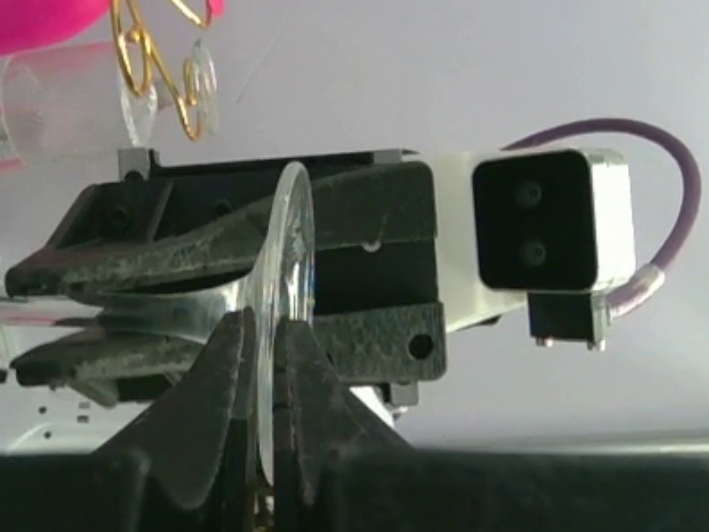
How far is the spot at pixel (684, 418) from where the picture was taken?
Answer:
90.7 centimeters.
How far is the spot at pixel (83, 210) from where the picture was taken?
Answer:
20.9 centimeters.
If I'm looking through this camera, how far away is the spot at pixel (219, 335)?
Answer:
12.2 centimeters.
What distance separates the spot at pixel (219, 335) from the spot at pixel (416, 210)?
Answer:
11.3 centimeters.
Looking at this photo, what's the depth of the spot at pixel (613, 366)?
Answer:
88.9 centimeters.
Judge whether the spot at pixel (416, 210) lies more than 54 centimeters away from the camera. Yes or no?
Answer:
No.
